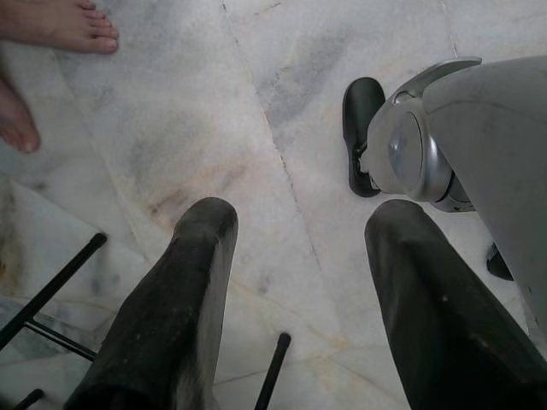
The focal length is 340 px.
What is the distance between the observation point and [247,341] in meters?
0.683

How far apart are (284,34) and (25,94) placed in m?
0.468

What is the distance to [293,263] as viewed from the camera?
2.093 ft

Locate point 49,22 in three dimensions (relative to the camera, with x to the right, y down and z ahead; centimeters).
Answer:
(-34.5, -28.5, 52.5)

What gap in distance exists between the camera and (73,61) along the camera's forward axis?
0.585 m

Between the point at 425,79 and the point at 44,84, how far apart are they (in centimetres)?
62.6

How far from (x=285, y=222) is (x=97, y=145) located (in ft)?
1.199

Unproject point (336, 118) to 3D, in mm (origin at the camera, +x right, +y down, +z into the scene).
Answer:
(104, -146, 563)

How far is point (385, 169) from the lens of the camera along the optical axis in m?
0.313

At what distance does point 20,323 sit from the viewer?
1.806 feet

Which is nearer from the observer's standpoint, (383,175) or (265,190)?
(383,175)

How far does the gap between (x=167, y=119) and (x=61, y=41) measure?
0.196 metres

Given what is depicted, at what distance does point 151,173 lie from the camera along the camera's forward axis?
619 millimetres

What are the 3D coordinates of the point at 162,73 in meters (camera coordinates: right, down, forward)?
(-0.185, -0.226, 0.574)

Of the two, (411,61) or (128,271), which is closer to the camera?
(411,61)

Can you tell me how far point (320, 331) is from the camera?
65.6cm

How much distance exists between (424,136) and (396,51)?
381 mm

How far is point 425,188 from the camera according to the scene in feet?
0.760

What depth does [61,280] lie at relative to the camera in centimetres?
61.1

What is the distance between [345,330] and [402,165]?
1.559 feet

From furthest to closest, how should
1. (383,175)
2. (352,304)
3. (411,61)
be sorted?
(352,304) → (411,61) → (383,175)

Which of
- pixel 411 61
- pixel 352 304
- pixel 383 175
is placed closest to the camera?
pixel 383 175
